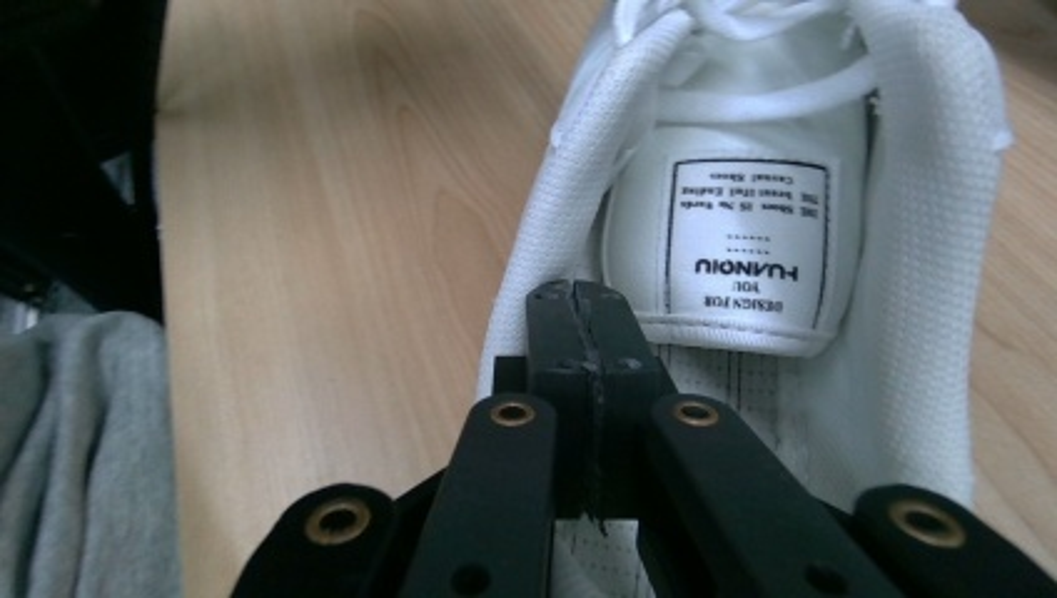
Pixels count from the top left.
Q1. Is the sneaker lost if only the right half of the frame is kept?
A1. No.

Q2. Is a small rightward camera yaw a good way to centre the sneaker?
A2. Yes.

